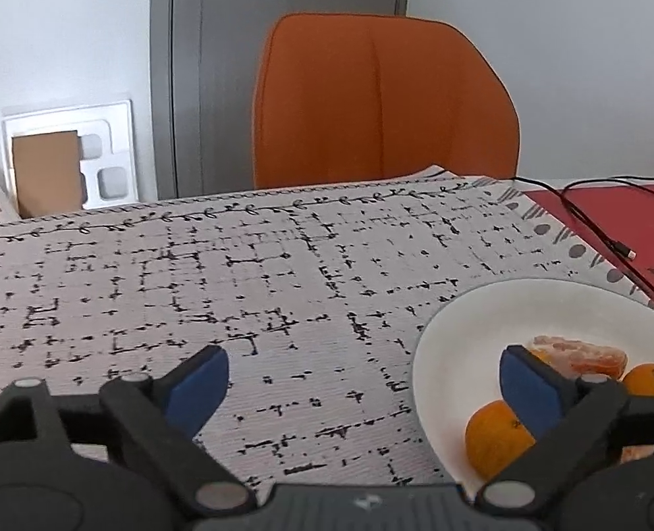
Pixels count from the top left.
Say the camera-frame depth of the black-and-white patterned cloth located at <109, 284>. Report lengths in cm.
33.5
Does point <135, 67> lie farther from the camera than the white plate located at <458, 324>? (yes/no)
yes
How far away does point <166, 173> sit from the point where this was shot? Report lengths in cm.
163.0
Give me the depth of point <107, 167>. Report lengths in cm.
152.4
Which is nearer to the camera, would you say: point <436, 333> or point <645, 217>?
point <436, 333>
